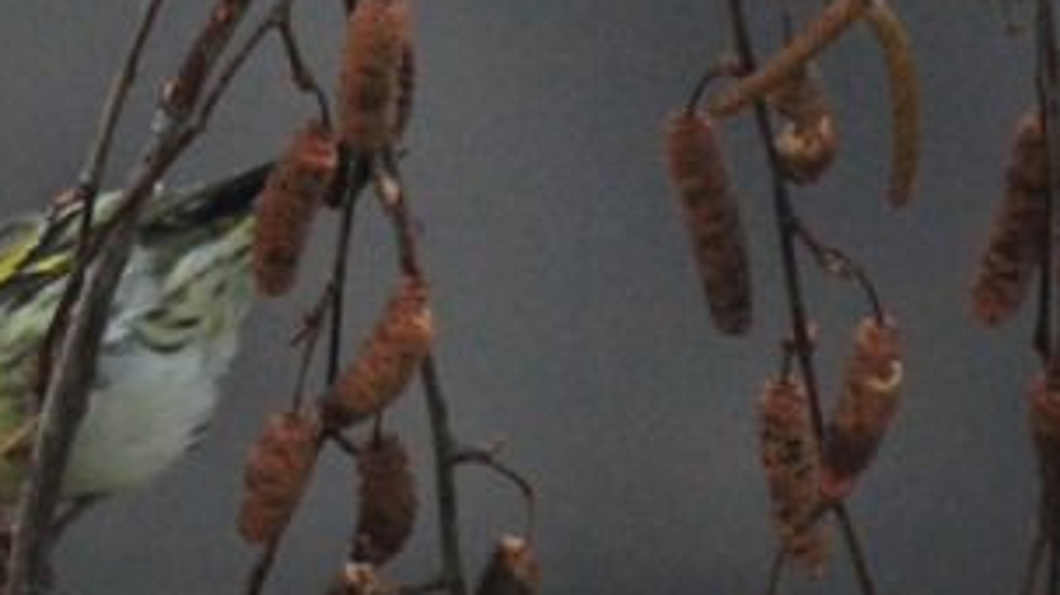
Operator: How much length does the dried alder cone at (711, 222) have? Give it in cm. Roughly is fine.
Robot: 3
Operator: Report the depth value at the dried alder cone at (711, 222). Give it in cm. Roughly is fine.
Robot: 55
